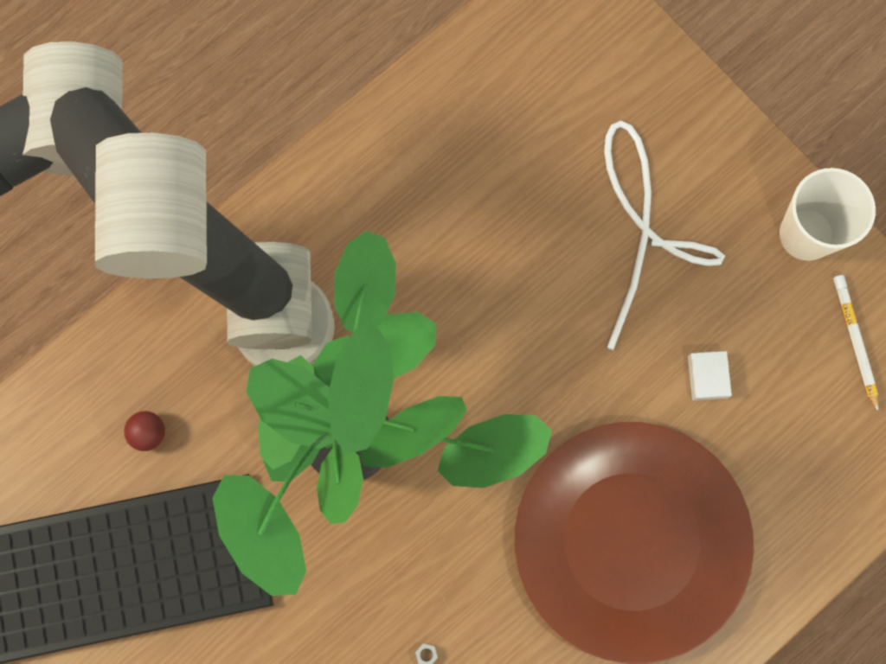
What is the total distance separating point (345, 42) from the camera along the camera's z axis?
7.467ft

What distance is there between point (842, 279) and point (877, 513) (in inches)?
9.37

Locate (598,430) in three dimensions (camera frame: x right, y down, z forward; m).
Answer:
(0.154, 0.097, 1.307)

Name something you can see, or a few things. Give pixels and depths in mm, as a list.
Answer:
- ball (144, 430): 1280 mm
- pencil (857, 339): 1335 mm

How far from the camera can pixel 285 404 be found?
3.502ft

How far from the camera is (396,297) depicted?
4.427 feet

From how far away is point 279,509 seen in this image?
97.4 cm

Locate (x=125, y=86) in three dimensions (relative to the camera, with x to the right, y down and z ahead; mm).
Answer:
(-541, -420, 2256)

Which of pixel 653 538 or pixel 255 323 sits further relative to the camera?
pixel 653 538

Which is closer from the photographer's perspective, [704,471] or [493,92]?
[704,471]

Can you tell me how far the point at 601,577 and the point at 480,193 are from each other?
0.41 m

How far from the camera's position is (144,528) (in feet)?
4.21

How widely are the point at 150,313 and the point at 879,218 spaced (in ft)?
4.48

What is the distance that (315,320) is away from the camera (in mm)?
1308

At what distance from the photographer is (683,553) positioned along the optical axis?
1297mm

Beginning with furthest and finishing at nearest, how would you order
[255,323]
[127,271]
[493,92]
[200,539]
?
[493,92], [200,539], [255,323], [127,271]

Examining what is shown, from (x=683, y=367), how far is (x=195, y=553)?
51.9cm

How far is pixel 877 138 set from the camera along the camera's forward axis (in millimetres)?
2251
